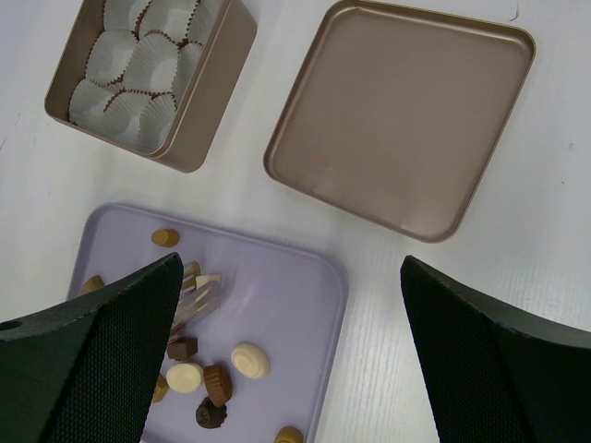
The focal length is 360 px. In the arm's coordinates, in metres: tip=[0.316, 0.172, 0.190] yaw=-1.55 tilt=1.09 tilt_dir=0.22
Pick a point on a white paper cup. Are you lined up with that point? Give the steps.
White paper cup: at (114, 48)
Spot straight below the gripper: (364, 276)
Offset right in the image ~ -0.278 m
Offset up in the image ~ 0.261 m
Image right, in the arm's axes = (cos(yaw), sin(yaw)) = (cos(-1.55), sin(-1.55)) = (0.021, -1.000)
Image up, in the arm's axes = (-sin(yaw), cos(yaw)) = (1.000, 0.021)
Move = offset right * image right + offset up * image up = -0.278 * (0.021, -1.000) + 0.261 * (1.000, 0.021) = (0.255, 0.283) m
New position = tip + move = (0.316, 0.172) + (0.255, 0.283) = (0.571, 0.455) m
Distance to move = sqrt(0.255**2 + 0.283**2) = 0.381 m
Lined up (within 0.02 m)? 0.381 >= 0.02, so no
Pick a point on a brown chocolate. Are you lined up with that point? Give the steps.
Brown chocolate: at (218, 383)
Spot straight below the gripper: (364, 276)
Offset right in the image ~ -0.128 m
Offset up in the image ~ -0.095 m
Image right, in the arm's axes = (cos(yaw), sin(yaw)) = (cos(-1.55), sin(-1.55)) = (0.021, -1.000)
Image up, in the arm's axes = (-sin(yaw), cos(yaw)) = (1.000, 0.021)
Move = offset right * image right + offset up * image up = -0.128 * (0.021, -1.000) + (-0.095) * (1.000, 0.021) = (-0.098, 0.126) m
New position = tip + move = (0.316, 0.172) + (-0.098, 0.126) = (0.218, 0.298) m
Distance to move = sqrt((-0.098)**2 + 0.126**2) = 0.160 m
Lined up (within 0.02 m)? 0.160 >= 0.02, so no
